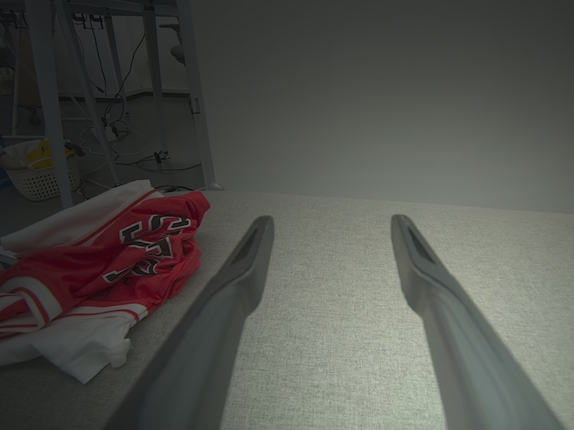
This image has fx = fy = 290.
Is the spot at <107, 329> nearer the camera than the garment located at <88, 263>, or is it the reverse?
The spot at <107, 329>
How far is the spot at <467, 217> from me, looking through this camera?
40.0 cm
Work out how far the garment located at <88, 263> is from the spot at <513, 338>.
37.6 cm
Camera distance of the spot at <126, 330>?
24.2 cm
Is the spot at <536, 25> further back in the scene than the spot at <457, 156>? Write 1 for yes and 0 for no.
0
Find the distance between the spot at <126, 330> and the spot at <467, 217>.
42.8 cm
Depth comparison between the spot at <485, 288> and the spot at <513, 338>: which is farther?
The spot at <485, 288>
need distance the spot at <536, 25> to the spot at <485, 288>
51.1 cm
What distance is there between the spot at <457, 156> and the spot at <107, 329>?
66.3 cm
